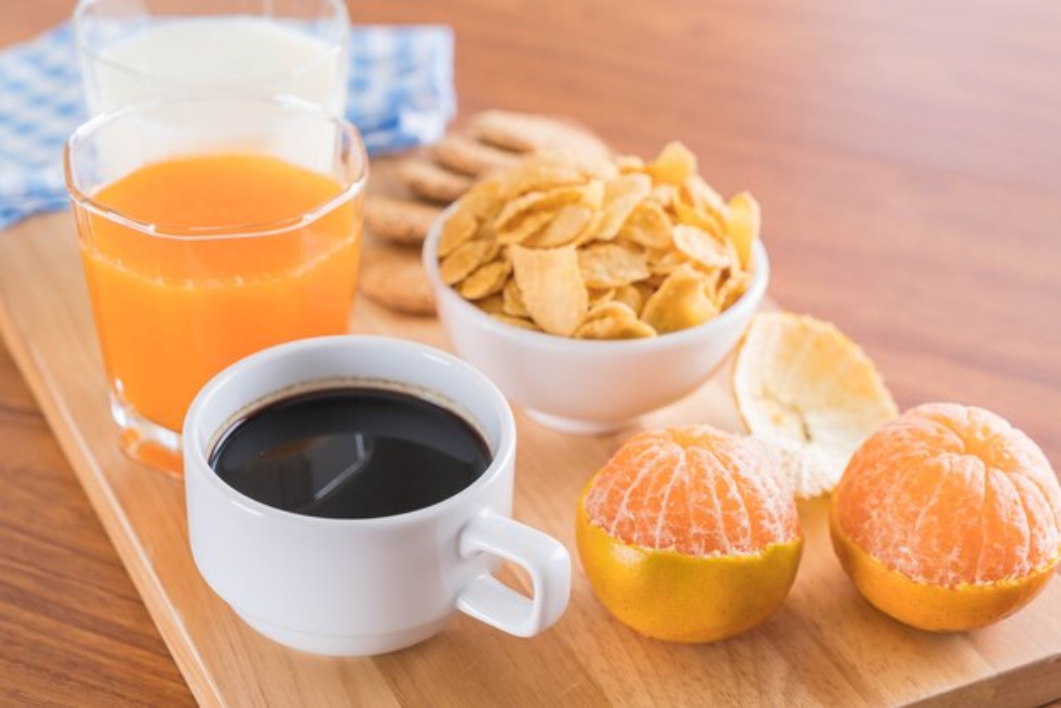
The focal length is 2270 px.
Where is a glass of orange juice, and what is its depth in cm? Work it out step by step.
Location: (211, 243)
Endpoints: (122, 439), (285, 97)
Size in the image = sqrt((285 - 122)**2 + (439 - 97)**2) = 379 px
Actual size ~ 11.4 cm
Distance = focal length * actual size / size in the image = 2270 * 11.4 / 379 = 68.3 cm
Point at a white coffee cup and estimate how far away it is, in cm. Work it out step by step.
Location: (366, 553)
Endpoints: (183, 444), (566, 593)
Size in the image = sqrt((566 - 183)**2 + (593 - 444)**2) = 411 px
Actual size ~ 10.7 cm
Distance = focal length * actual size / size in the image = 2270 * 10.7 / 411 = 59.1 cm
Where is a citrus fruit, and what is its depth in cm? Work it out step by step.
Location: (948, 519)
Endpoints: (831, 517), (1060, 519)
Size in the image = sqrt((1060 - 831)**2 + (519 - 517)**2) = 229 px
Actual size ~ 6.2 cm
Distance = focal length * actual size / size in the image = 2270 * 6.2 / 229 = 61.5 cm
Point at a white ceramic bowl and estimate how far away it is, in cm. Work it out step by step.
Location: (590, 363)
Endpoints: (455, 349), (719, 363)
Size in the image = sqrt((719 - 455)**2 + (363 - 349)**2) = 264 px
Actual size ~ 8.0 cm
Distance = focal length * actual size / size in the image = 2270 * 8.0 / 264 = 68.8 cm
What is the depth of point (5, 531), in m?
0.67
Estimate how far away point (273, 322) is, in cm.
67.1
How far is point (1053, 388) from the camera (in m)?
0.76
